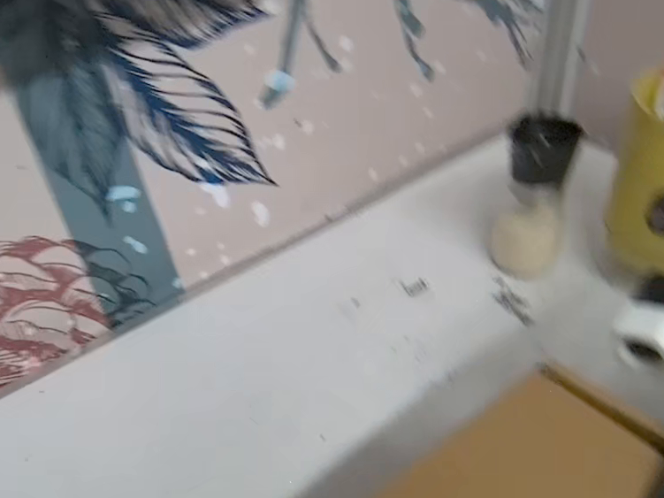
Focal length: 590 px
How far is the point at (467, 23) located from the point at (260, 437)? In cm, please.

Looks like 53.8 cm.

Depth estimate for the point at (623, 448), please. In cm, please.

Looks like 27.4 cm.

Checking: how far is the point at (467, 23) from my camera right now? In cm, please.

Looks like 77.0 cm.

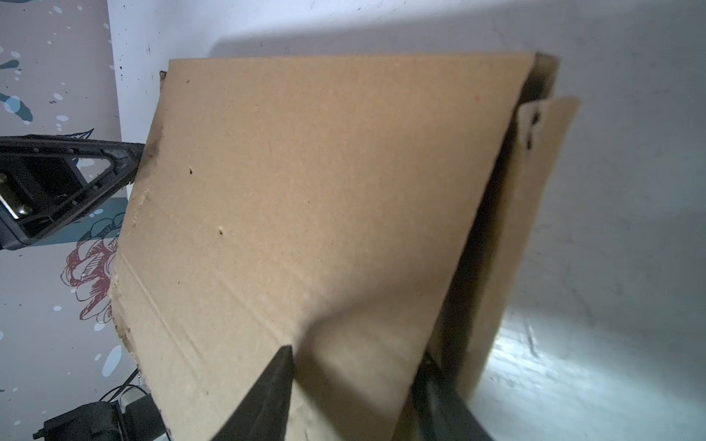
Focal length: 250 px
How far is the point at (256, 34) located from the point at (281, 109)? In cm, please.

Looks like 14.1 cm.

Depth estimate for the point at (281, 109), please. In cm, please.

Looks like 11.1 cm.

Checking: how far is the point at (125, 101) from my camera right now? In cm, please.

Looks like 48.6 cm.

